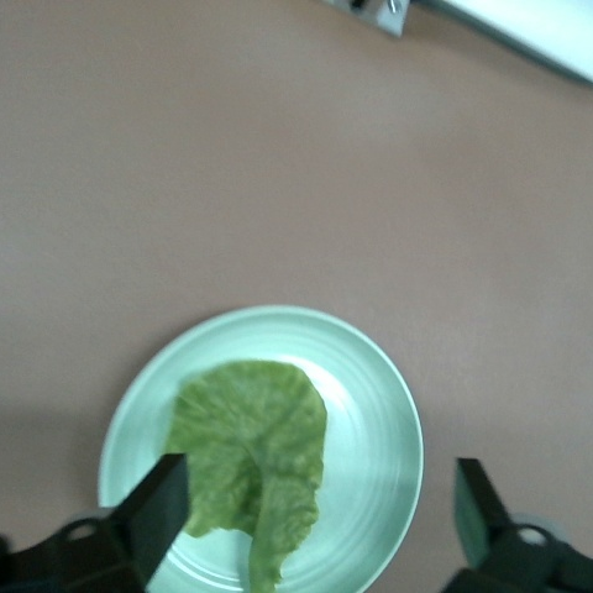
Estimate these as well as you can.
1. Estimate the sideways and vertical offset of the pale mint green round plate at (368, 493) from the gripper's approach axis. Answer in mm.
right by 21 / down by 82
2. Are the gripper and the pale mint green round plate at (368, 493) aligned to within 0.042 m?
no
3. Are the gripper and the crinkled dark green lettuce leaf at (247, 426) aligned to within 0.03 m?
no
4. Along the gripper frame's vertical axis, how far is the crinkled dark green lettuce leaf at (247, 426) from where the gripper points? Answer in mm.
down by 28
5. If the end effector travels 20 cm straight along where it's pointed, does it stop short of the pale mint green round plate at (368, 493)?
no
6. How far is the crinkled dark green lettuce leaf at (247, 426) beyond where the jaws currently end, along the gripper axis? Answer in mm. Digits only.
134
